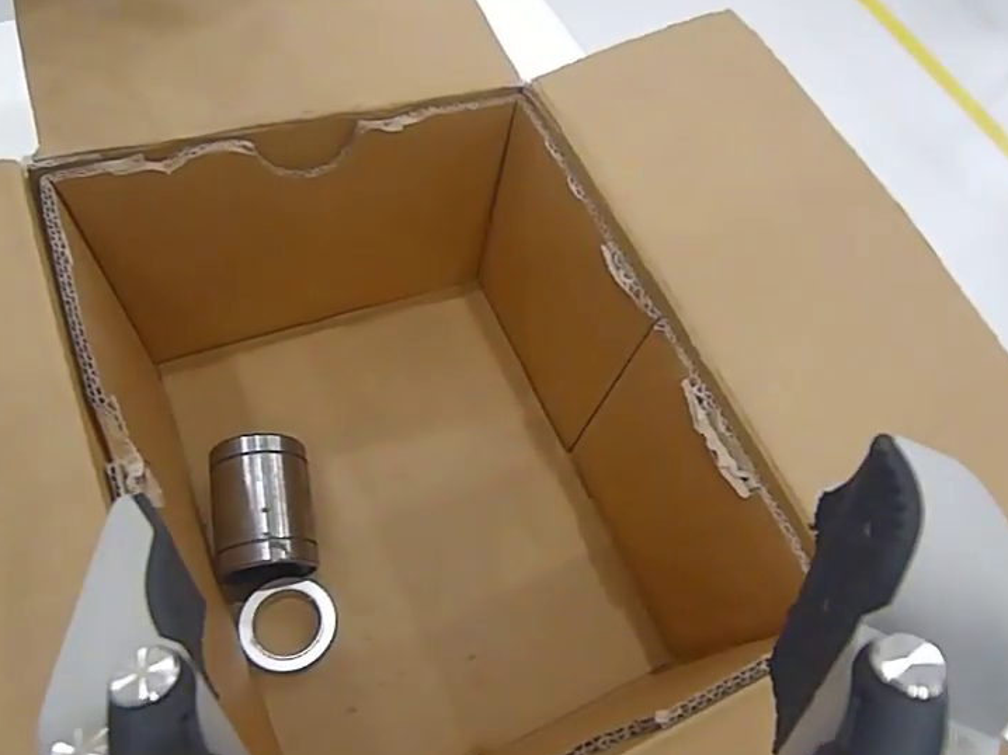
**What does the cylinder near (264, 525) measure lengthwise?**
0.081 m

